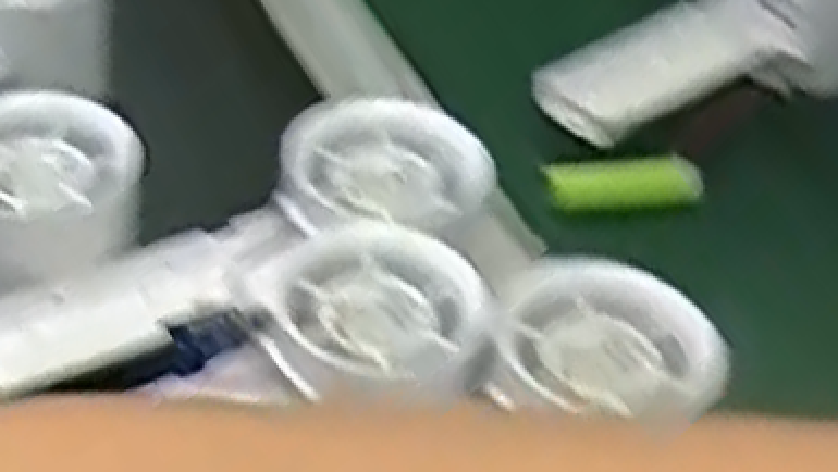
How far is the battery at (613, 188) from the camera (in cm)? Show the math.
Opposite edges: (547, 191), (704, 181)
True size ≈ 5.5 cm
Apparent size = sqrt((704 - 547)^2 + (191 - 181)^2) = 157 px
Focal length ≈ 1530 px
Depth = focal length * true size / apparent size = 1530 * 5.5 / 157 = 53.6 cm
